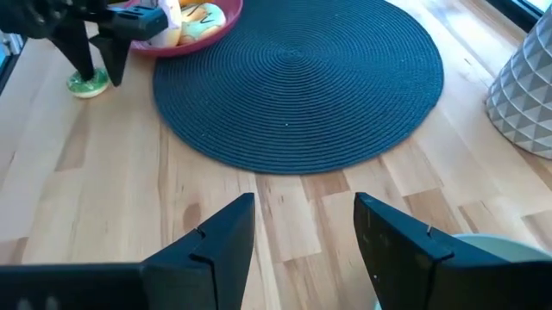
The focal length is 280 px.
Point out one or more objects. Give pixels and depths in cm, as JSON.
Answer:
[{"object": "pink plate", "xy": [185, 43], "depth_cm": 37.7}]

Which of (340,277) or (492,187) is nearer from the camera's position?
(340,277)

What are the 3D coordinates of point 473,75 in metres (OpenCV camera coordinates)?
(0.241, -0.101, 0.348)

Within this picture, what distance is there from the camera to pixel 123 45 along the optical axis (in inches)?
12.97

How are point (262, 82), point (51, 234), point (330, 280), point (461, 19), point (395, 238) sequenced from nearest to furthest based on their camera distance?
point (395, 238) < point (330, 280) < point (51, 234) < point (262, 82) < point (461, 19)

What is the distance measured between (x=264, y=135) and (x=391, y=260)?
247 millimetres

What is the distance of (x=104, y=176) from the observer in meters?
0.297

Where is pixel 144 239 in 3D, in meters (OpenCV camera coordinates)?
(-0.126, 0.078, 0.258)

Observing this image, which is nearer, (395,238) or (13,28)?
(395,238)

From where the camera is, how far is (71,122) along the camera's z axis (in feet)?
1.113

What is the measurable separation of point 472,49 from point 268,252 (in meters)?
0.376

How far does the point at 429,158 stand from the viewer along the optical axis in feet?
0.945

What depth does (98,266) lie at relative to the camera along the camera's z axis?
0.119 ft

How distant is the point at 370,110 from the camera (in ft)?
1.066

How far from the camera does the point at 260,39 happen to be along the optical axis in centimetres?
40.9

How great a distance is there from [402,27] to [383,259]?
421 millimetres

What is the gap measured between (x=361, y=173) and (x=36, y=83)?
445 mm

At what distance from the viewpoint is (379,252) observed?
8.3cm
